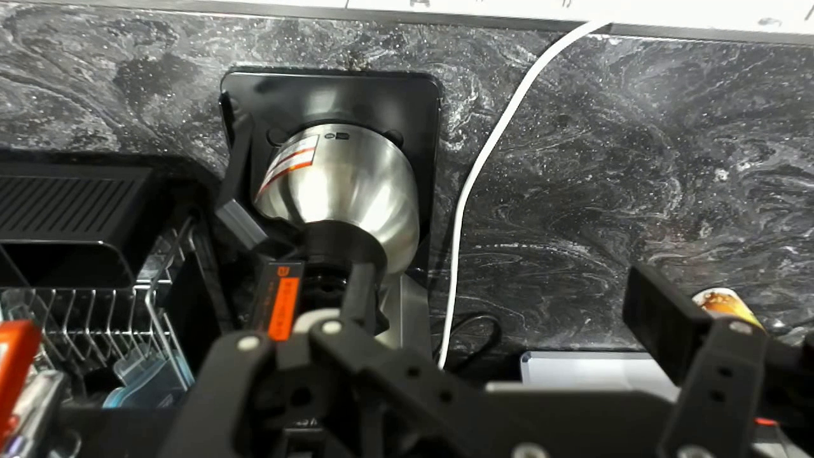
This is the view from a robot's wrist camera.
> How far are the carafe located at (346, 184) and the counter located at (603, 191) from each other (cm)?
About 33.6 cm
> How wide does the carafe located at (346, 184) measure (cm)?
About 16.1 cm
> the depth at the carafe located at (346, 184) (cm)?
About 42.6 cm
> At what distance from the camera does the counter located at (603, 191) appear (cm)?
About 58.1 cm
